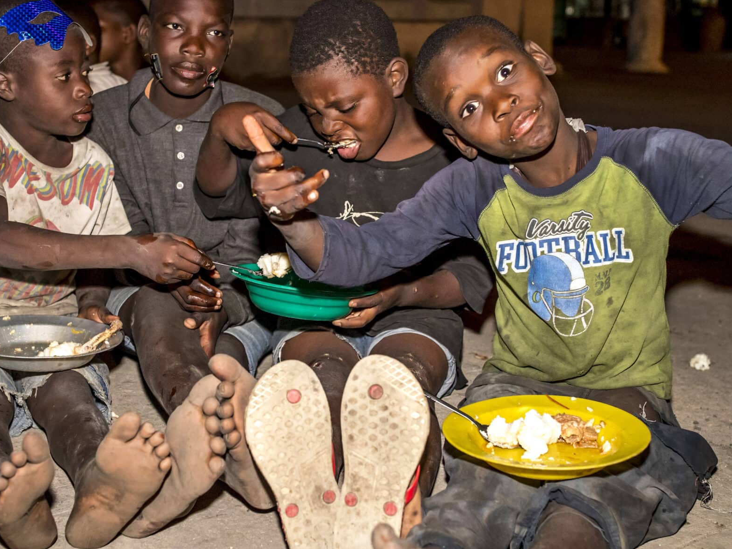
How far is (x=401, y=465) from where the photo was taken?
1913 millimetres

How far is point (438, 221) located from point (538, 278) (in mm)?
275

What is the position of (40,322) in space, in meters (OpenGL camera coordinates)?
(-0.86, -0.13, -2.54)

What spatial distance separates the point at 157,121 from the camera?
2905mm

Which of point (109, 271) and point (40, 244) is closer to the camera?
point (40, 244)

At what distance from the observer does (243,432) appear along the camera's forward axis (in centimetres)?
203

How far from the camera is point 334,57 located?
2505mm

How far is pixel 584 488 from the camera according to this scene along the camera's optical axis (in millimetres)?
1967

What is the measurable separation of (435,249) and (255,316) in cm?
77

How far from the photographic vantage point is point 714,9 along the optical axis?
64.7 feet

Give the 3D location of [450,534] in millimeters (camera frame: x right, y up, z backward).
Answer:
(159, -494, -1870)

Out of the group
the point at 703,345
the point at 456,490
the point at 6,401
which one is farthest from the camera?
the point at 703,345

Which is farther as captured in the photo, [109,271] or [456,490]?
[109,271]

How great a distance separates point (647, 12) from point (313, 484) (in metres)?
13.6

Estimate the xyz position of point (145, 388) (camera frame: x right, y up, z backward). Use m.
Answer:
(-0.68, -0.35, -2.98)

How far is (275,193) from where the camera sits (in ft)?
6.58

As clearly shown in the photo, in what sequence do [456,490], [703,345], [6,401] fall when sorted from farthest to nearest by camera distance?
[703,345] > [6,401] > [456,490]

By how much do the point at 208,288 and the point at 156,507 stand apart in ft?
2.42

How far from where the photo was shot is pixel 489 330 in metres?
3.72

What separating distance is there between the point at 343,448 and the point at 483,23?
1001 mm

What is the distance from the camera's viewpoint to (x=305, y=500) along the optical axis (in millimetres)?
1972

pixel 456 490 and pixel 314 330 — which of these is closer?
pixel 456 490

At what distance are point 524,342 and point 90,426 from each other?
105 cm
